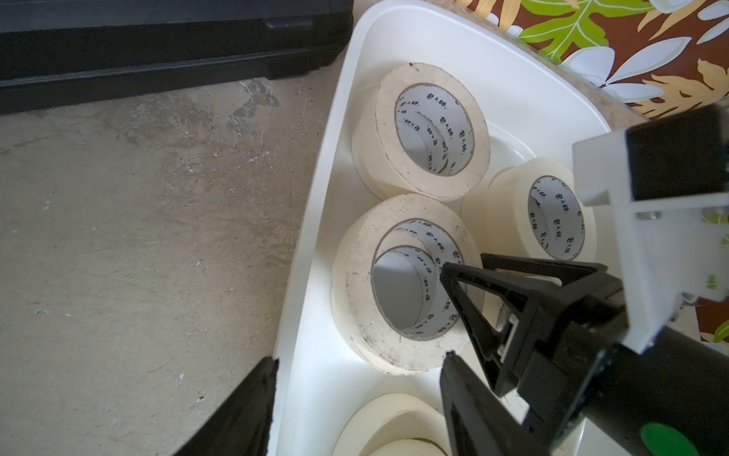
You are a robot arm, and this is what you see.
(1) I'm checking: pixel 596,59 further than 45 inches from the camera? Yes or no?
Solution: No
(2) How far from the camera would you say pixel 571,184 is (inches)?
Solution: 10.7
(3) So how far away from us is pixel 466,138 in this picture (inches)?
Solution: 9.5
(4) Give me the depth of pixel 651,131. In inches, please.
Solution: 4.1
